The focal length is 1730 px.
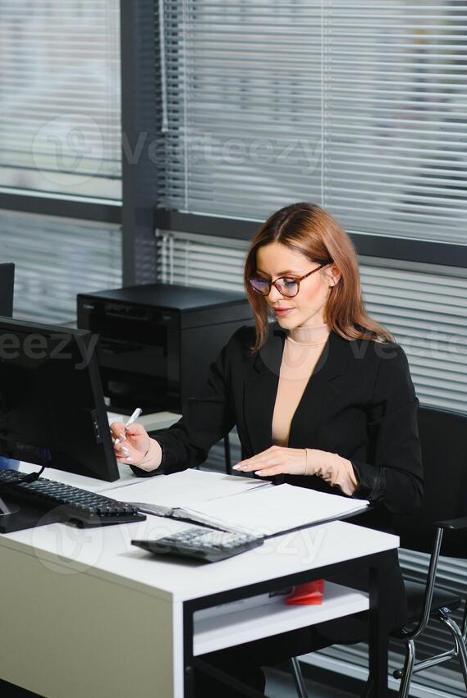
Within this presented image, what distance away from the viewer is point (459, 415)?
418cm

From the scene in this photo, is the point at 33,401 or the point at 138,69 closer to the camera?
the point at 33,401

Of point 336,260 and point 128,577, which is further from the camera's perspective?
point 336,260

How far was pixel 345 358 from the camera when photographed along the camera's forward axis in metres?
3.96

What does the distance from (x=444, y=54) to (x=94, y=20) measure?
192 centimetres

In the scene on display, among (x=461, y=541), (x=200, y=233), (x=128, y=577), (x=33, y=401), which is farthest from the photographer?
(x=200, y=233)

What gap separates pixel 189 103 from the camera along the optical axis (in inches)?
228

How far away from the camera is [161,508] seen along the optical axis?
11.3ft

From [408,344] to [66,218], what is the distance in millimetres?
1995

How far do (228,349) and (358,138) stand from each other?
1090mm

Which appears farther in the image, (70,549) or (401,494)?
(401,494)

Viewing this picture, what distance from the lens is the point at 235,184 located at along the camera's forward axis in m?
5.65

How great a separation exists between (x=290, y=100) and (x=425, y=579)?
1.50 m

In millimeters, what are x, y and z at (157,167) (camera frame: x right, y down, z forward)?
(-265, -631, 6004)

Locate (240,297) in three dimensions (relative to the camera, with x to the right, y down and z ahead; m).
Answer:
(0.02, -0.16, 5.29)

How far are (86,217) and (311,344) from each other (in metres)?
2.46

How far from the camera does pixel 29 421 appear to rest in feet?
11.3

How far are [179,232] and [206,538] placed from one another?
2.98m

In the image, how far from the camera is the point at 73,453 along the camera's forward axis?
11.1 ft

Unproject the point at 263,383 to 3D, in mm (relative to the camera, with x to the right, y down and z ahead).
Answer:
(72, 82, 4090)

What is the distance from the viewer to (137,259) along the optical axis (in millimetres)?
6000

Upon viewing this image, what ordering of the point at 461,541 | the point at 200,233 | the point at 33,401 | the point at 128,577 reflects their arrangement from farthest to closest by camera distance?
the point at 200,233, the point at 461,541, the point at 33,401, the point at 128,577

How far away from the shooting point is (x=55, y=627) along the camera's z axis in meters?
3.16
